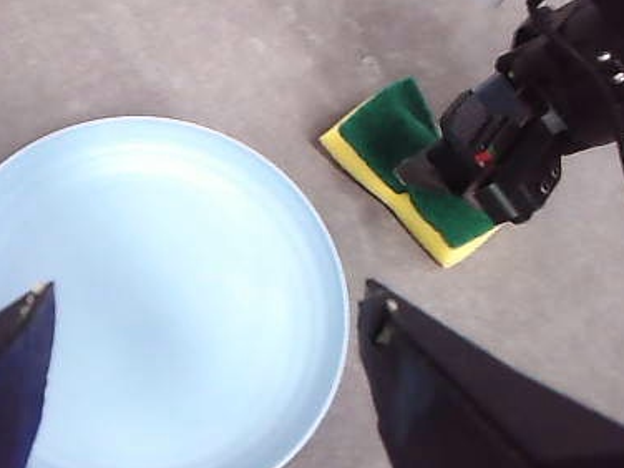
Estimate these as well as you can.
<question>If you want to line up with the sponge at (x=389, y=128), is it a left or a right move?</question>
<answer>My answer: right.</answer>
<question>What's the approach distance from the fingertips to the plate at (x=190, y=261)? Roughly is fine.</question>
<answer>Approx. 247 mm.</answer>
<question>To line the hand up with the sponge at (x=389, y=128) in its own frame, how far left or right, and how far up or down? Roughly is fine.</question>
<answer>It's 105 mm right and 67 mm down in the gripper's frame.</answer>
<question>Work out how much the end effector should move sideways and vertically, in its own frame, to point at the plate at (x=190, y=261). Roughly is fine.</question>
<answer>In the gripper's frame, pointing the fingers straight at the plate at (x=190, y=261) calls for a shift of 10 mm left and 125 mm down.</answer>
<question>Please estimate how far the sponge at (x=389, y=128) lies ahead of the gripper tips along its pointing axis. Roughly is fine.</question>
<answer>301 mm.</answer>
